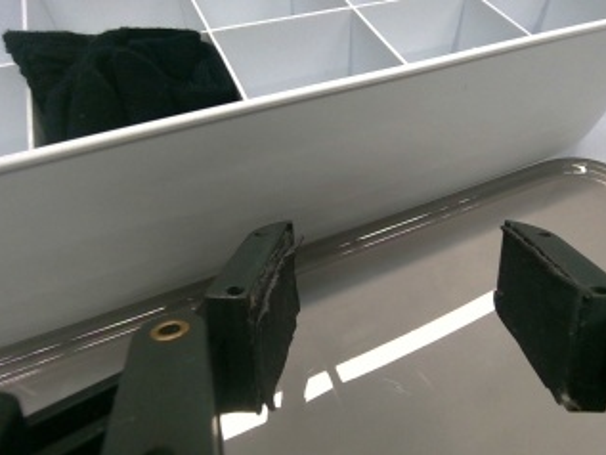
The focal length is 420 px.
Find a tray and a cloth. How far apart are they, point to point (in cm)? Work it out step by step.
Tray: pixel (410, 383), depth ≈ 13.9 cm
Cloth: pixel (117, 79), depth ≈ 12.0 cm
Difference across the image ≈ 12.9 cm
Depth difference = 13.9 − 12.0 = 1.9 cm
Straight-line distance = √(difference across the image² + depth difference²) = √(12.9² + 1.9²) = 13.0 cm
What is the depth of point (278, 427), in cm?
12.8
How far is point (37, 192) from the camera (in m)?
0.091
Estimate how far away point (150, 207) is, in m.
0.110
